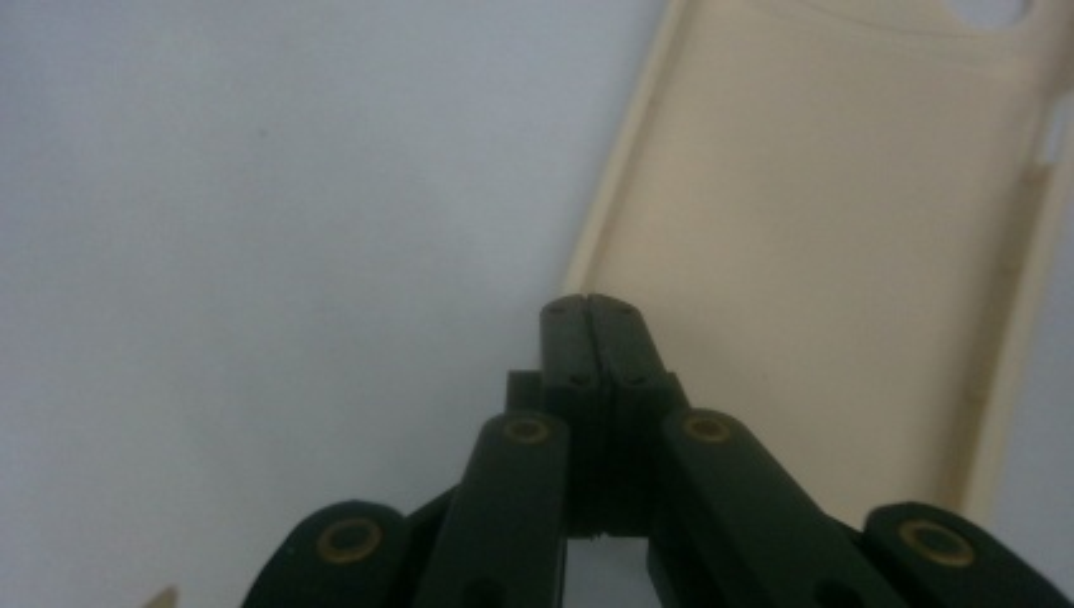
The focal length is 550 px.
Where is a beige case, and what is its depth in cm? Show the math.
Location: (834, 196)
Edges: (607, 173), (1042, 282)
Apparent span = sqrt((1042 - 607)^2 + (282 - 173)^2) = 448 px
Real span: about 9.1 cm
Distance = focal length * real span / apparent span = 550 * 9.1 / 448 = 11.2 cm
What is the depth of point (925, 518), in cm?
5.7
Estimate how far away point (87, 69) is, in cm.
14.2
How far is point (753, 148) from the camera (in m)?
0.121
